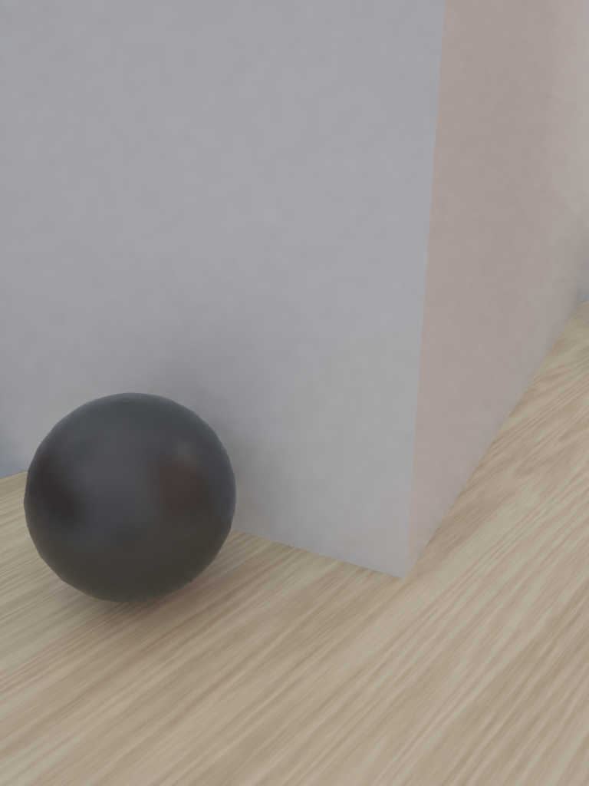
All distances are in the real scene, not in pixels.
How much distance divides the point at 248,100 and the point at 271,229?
3.3 centimetres

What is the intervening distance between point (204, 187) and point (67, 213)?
2.03 inches

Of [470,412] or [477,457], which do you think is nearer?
[470,412]

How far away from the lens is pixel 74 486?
188 millimetres

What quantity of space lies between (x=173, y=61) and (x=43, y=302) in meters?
0.09

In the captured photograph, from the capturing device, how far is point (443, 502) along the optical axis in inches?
10.00

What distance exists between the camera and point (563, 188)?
14.27 inches

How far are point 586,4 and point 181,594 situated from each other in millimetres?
294

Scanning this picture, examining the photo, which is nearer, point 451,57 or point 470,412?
point 451,57

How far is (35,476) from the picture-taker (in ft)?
0.65

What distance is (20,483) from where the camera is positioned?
280 mm

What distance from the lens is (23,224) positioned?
9.79 inches

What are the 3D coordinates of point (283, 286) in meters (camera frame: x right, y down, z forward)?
(-0.003, -0.029, 0.213)

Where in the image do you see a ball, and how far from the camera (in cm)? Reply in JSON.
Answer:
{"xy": [129, 497], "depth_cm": 18.7}

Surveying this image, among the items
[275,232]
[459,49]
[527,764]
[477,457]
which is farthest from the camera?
[477,457]

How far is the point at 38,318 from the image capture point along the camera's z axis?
0.851 ft

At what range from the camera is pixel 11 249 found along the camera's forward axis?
25.5 cm

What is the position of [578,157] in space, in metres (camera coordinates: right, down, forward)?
(0.142, -0.118, 0.389)
